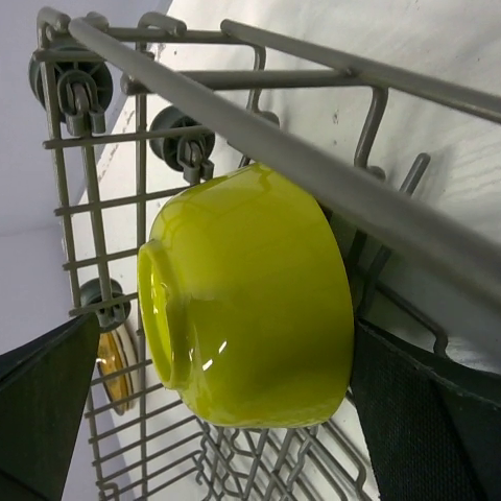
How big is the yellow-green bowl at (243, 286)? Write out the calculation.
Real size: about 8.1 cm
Opposite edges: (220, 177), (270, 426)
Size in the image = sqrt((270 - 220)^2 + (426 - 177)^2) = 254 px
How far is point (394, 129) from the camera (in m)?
0.13
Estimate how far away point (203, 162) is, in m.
0.19
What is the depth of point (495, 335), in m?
0.11
